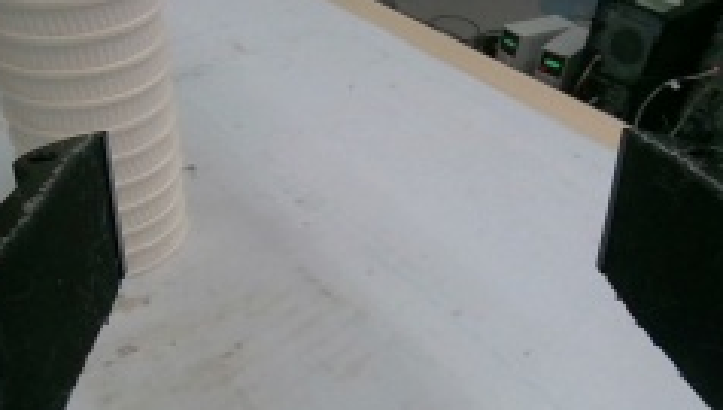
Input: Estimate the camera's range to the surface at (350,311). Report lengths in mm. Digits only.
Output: 329
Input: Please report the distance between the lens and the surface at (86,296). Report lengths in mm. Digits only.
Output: 91
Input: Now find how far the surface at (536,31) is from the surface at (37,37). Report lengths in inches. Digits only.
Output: 73.2
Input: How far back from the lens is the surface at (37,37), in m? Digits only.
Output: 0.245
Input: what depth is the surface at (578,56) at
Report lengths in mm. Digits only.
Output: 1821
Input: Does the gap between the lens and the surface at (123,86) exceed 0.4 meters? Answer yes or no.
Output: No
